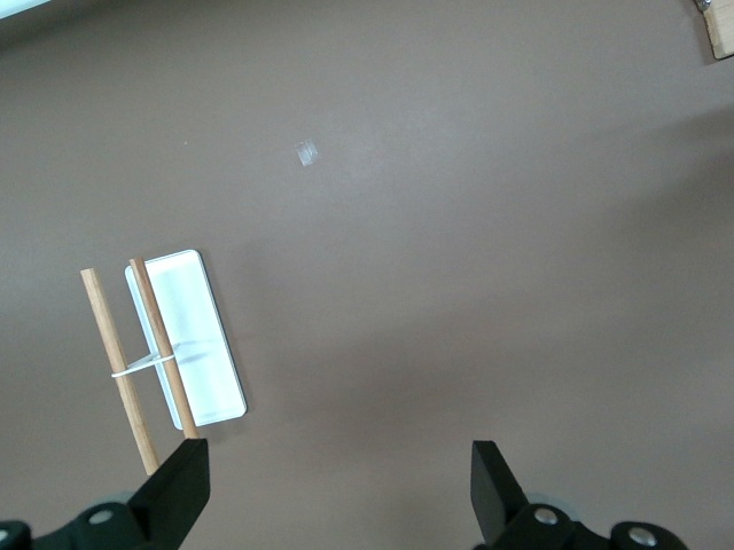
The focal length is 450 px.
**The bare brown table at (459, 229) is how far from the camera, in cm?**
57.6

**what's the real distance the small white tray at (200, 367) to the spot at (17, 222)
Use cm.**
31.9

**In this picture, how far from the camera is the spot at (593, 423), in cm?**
59.8

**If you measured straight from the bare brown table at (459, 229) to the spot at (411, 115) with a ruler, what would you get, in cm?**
15.8

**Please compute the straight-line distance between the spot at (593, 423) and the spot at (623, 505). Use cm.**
12.9

